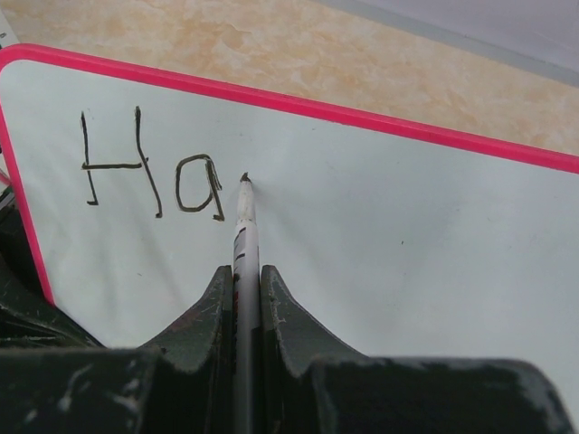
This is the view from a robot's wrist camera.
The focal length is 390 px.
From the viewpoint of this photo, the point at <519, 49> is 476 mm away.
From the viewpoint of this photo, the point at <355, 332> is 233 mm away.
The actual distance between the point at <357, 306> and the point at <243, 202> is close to 95 mm.
